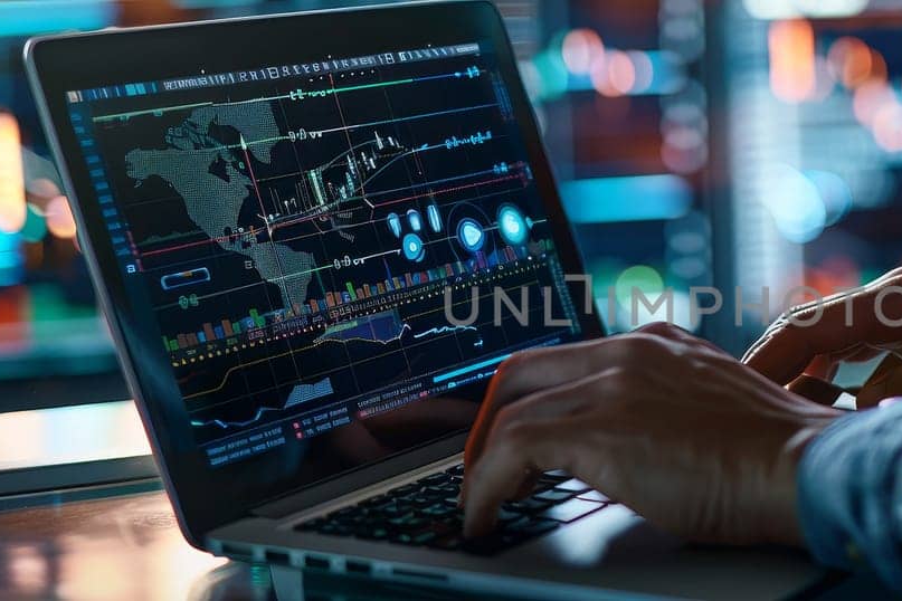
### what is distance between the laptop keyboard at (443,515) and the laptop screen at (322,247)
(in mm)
150 mm

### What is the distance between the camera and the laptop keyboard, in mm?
774 mm

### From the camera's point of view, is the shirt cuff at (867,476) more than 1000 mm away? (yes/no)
no

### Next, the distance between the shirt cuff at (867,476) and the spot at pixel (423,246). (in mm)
299 mm

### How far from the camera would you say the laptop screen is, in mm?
858 mm

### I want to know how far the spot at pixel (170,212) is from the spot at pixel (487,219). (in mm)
173 mm

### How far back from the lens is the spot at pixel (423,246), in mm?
901 mm

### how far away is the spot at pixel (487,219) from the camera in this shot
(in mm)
937 mm

